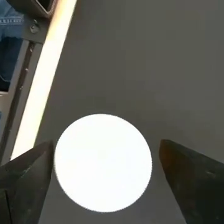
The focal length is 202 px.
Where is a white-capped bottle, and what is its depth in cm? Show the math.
Pixel: (103, 160)
Opposite edges: (54, 163), (152, 163)
Apparent span = 152 − 54 = 98 px
Real span ≈ 4.5 cm
Depth = focal length × real span ÷ apparent span = 202 × 4.5 ÷ 98 = 9.3 cm
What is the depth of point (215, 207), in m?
0.066
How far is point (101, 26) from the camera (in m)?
0.167
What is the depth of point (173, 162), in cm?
9.1
